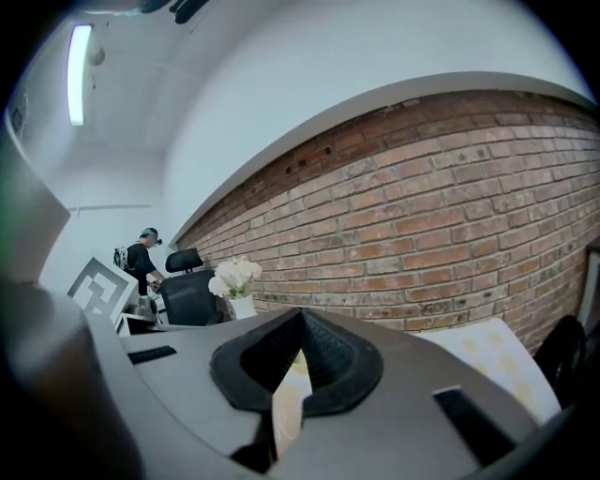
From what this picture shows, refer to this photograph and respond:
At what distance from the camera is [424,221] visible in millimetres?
369

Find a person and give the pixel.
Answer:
[142,258]

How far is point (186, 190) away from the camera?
103.5cm

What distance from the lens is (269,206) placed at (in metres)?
0.705

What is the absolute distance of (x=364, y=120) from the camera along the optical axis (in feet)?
1.379

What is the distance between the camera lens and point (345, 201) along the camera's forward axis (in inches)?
19.81

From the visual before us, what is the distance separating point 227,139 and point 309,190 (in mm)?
563

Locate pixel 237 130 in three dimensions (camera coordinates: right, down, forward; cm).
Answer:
(-32.0, -54.4, 58.3)

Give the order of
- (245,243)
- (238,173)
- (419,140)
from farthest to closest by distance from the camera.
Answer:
(245,243)
(238,173)
(419,140)

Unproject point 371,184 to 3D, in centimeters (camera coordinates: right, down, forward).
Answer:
(24.7, -18.8, 44.8)

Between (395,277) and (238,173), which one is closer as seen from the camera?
(395,277)

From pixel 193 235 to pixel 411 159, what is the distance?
73.08 inches

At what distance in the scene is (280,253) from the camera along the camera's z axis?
2.267 ft

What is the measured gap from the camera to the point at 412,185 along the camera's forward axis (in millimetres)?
378

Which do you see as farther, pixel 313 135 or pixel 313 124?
pixel 313 135

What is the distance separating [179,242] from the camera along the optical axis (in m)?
1.777

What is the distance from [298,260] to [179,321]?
3.691 ft

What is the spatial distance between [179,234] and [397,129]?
6.986 feet
